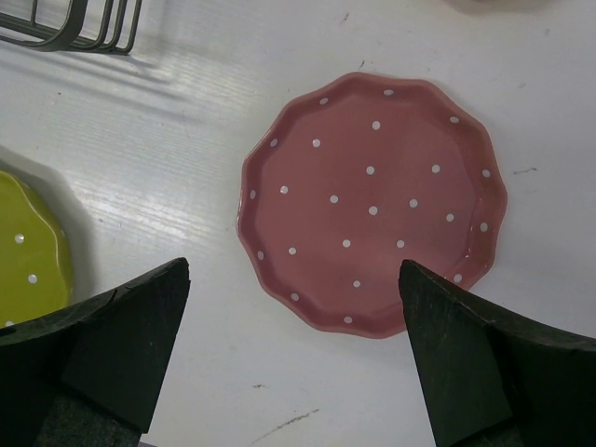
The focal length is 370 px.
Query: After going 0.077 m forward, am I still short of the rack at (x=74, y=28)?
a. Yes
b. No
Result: a. Yes
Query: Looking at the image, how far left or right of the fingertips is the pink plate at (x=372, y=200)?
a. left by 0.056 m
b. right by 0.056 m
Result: b. right by 0.056 m
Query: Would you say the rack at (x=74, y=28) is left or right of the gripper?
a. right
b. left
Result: b. left
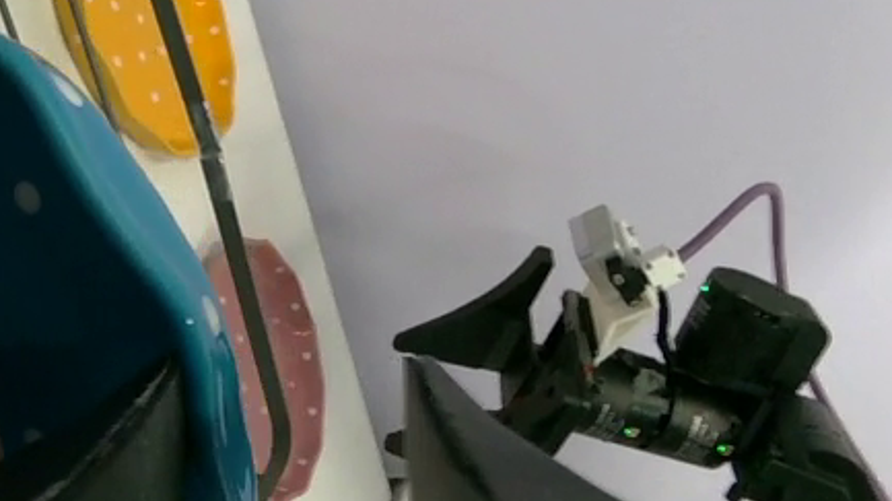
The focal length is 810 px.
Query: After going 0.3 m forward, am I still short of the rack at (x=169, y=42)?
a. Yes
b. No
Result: b. No
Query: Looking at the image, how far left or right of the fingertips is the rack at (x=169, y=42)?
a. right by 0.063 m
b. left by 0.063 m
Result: b. left by 0.063 m
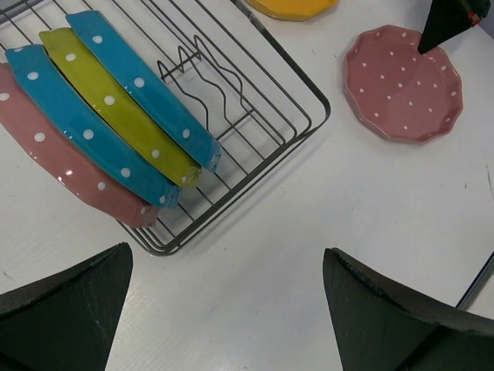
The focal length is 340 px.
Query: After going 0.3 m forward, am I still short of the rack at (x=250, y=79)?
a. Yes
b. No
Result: a. Yes
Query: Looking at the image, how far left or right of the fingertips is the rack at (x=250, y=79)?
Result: Right by 0.016 m.
